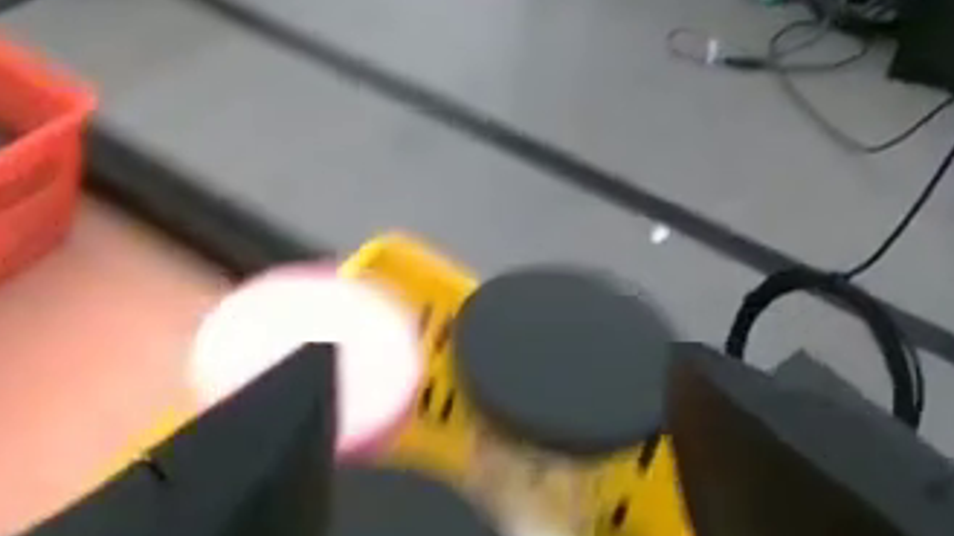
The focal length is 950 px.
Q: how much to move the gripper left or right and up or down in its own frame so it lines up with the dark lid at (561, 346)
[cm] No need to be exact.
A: 2 cm to the right, 3 cm down
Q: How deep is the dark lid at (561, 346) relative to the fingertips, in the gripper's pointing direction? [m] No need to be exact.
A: 0.07 m
